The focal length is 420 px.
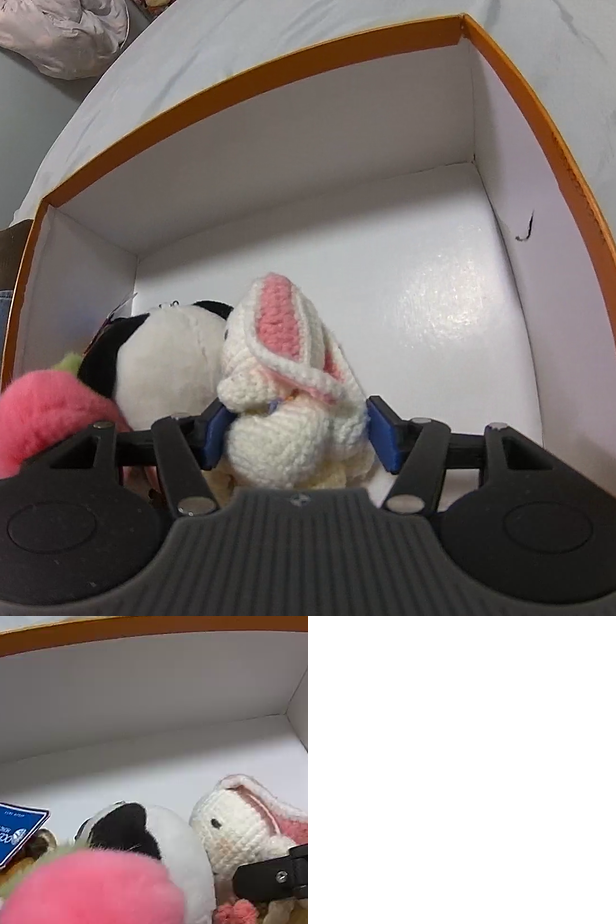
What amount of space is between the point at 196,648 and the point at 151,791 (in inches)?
4.13

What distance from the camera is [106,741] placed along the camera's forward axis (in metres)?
0.315

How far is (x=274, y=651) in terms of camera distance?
0.979ft

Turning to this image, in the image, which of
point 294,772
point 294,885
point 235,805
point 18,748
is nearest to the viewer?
point 294,885

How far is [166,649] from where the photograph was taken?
26.6 cm

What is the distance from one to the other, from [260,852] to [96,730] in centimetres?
15.2

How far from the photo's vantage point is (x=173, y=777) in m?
0.306

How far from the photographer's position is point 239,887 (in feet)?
0.673

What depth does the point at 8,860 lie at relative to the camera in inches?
7.51

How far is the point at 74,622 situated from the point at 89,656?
0.027 m

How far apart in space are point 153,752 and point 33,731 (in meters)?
0.092

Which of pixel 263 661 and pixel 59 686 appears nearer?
pixel 59 686

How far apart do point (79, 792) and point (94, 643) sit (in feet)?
0.335

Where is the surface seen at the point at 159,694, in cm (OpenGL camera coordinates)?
(0.5, 5.4, -29.7)

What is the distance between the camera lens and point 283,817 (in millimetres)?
218

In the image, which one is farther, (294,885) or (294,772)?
(294,772)

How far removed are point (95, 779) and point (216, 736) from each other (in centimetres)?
10.9

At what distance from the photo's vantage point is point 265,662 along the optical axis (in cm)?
30.6

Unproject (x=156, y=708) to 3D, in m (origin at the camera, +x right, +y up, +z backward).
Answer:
(0.003, 0.045, -0.308)

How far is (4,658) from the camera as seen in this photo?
22.1 centimetres

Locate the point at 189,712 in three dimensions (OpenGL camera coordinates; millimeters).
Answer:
(28, 45, -324)

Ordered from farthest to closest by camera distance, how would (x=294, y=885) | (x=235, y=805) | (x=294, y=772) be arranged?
(x=294, y=772) > (x=235, y=805) > (x=294, y=885)
